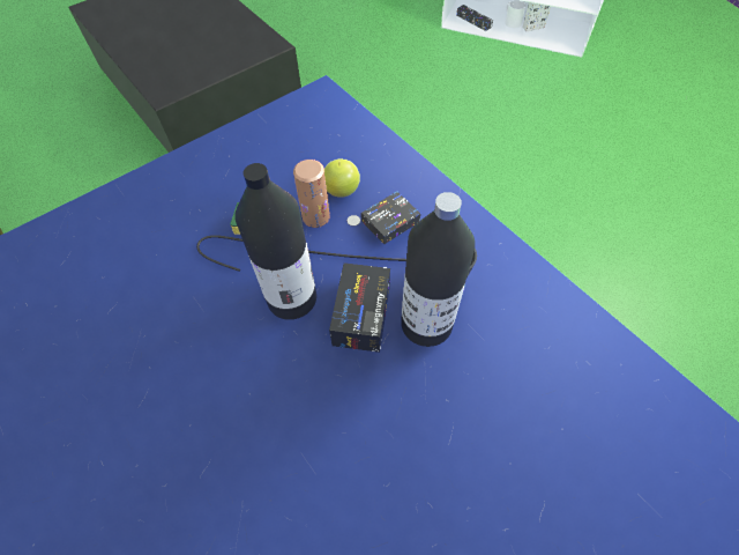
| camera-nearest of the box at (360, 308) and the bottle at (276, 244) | The bottle. |
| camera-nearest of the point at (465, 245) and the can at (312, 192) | The point at (465, 245). |
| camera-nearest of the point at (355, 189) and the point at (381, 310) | The point at (381, 310). |
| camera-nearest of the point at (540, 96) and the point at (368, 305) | The point at (368, 305). |
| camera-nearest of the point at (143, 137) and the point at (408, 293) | The point at (408, 293). |
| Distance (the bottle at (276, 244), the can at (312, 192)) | 225 millimetres. |
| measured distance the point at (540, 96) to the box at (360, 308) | 1777 millimetres. |
